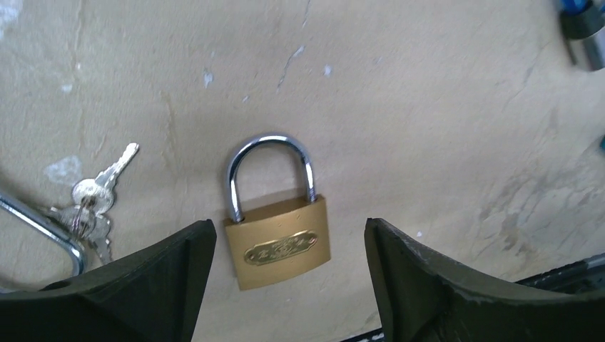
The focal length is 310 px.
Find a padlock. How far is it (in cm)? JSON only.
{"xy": [278, 238], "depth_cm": 19.5}
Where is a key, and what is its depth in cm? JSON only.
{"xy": [95, 188], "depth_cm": 15.9}
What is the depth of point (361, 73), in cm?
19.7
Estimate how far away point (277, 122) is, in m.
0.187
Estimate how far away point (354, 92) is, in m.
0.200
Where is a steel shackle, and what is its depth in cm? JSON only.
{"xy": [270, 138], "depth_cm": 18.5}
